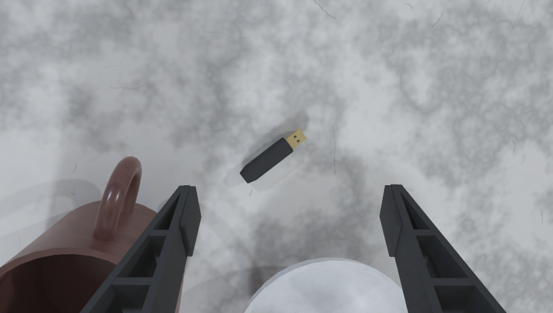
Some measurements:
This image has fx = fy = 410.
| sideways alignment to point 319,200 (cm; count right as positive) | 2 |
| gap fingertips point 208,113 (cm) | 13 |
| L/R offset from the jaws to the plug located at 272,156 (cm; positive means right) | -1 |
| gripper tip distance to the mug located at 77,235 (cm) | 11 |
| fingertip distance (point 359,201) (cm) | 15 |
